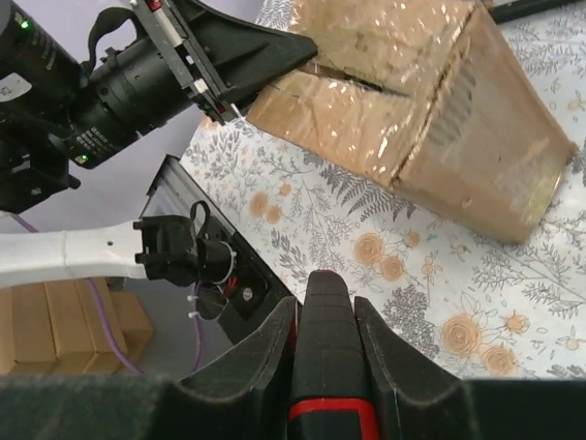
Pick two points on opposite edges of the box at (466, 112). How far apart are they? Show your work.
Physical size ≈ 26.0 cm
Edge pixels: (291, 28), (567, 161)
Size in the image = √((567 − 291)² + (161 − 28)²) = 306 px
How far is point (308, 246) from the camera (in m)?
0.54
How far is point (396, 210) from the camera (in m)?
0.47
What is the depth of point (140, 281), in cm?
79.4
